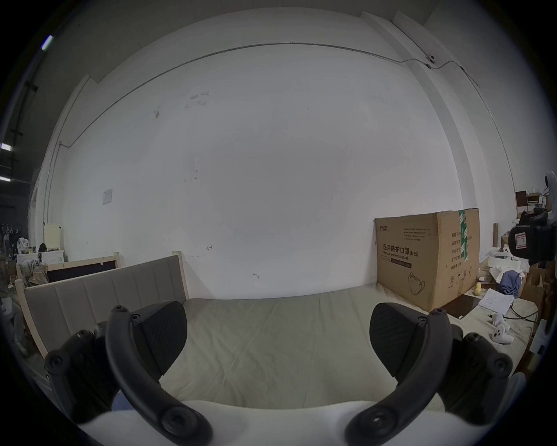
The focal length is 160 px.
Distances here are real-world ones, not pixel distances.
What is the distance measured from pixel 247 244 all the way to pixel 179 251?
0.574 metres

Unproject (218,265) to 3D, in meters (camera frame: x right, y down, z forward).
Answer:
(-0.449, 0.307, 1.144)

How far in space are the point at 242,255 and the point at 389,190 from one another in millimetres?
1253

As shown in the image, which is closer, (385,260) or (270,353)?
(270,353)

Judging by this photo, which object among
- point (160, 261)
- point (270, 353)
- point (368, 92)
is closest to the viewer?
point (270, 353)

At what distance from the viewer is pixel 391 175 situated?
3.708ft

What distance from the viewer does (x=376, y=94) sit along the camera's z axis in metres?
1.140

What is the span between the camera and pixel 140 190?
1.171 m

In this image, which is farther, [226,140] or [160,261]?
[226,140]

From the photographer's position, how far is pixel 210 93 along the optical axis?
3.891 ft

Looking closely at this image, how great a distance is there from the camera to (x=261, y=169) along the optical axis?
1.157 meters

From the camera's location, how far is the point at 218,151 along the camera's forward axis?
116.7 cm

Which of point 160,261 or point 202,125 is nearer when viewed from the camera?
point 160,261

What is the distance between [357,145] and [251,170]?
34.20 inches

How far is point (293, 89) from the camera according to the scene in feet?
3.827

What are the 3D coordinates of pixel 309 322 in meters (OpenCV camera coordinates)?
(0.156, 0.493, 0.724)

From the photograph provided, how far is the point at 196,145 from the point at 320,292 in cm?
152.7

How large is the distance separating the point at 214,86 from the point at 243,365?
6.842 feet

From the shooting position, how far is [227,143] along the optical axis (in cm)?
116.7

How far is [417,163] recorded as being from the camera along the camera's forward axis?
1121 mm

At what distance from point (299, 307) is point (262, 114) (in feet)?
4.774

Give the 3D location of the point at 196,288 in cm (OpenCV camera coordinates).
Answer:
(-65.3, 51.5, 113.8)

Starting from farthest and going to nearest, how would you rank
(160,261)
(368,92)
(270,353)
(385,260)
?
(368,92)
(385,260)
(160,261)
(270,353)
